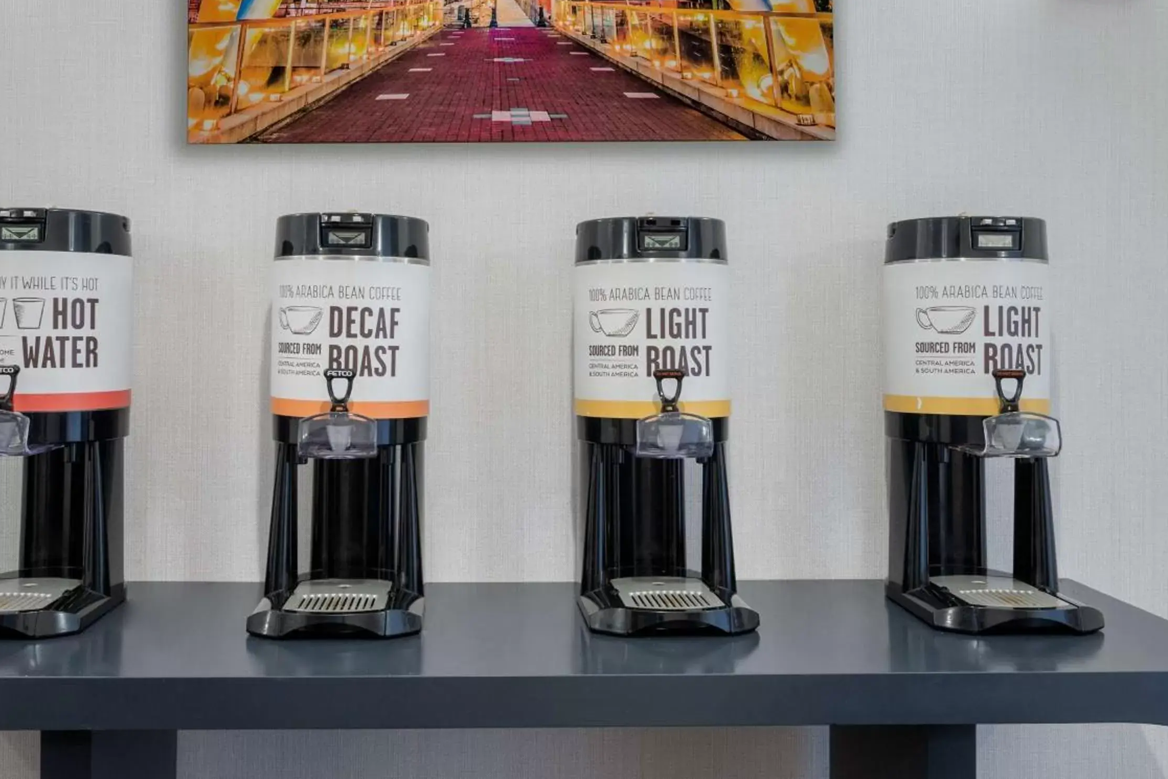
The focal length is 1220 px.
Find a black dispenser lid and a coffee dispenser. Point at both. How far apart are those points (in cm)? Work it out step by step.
Black dispenser lid: pixel (45, 229), depth ≈ 152.5 cm
Coffee dispenser: pixel (39, 421), depth ≈ 150.4 cm
Difference in the image plane ≈ 23.6 cm
Depth difference = 152.5 - 150.4 = 2.1 cm
Straight-line distance = √(difference in the image plane² + depth difference²) = √(23.6² + 2.1²) = 23.7 cm
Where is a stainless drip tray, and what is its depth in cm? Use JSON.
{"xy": [9, 596], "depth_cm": 150.1}
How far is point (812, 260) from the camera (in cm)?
179.3
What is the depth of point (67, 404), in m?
1.52
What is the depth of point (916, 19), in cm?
181.1
